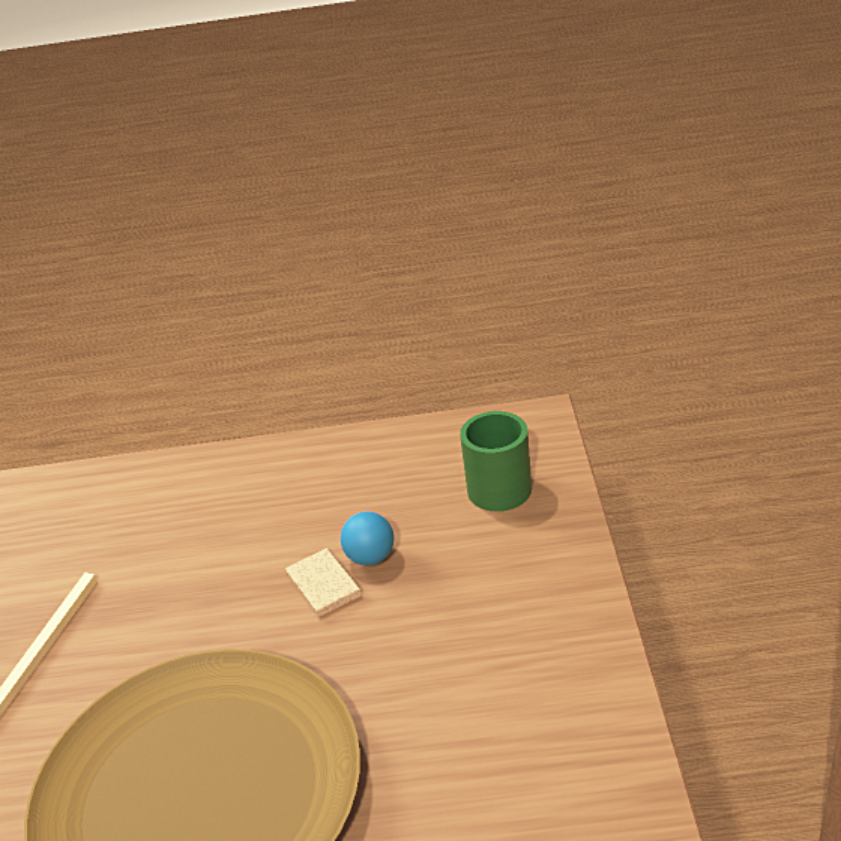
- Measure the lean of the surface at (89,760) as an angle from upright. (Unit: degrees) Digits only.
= 67
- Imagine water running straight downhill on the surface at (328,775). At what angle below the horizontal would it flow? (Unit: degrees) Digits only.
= 23
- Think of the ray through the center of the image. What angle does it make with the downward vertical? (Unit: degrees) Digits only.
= 53
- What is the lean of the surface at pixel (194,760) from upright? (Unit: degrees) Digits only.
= 90
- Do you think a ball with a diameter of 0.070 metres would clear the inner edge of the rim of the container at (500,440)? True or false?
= False.
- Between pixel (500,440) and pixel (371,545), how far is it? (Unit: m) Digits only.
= 0.154
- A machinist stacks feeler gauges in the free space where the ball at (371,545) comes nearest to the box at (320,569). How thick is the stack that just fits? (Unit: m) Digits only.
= 0.008
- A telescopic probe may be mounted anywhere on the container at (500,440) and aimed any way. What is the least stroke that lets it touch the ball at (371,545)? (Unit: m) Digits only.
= 0.079
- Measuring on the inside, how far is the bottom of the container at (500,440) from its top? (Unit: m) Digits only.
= 0.061
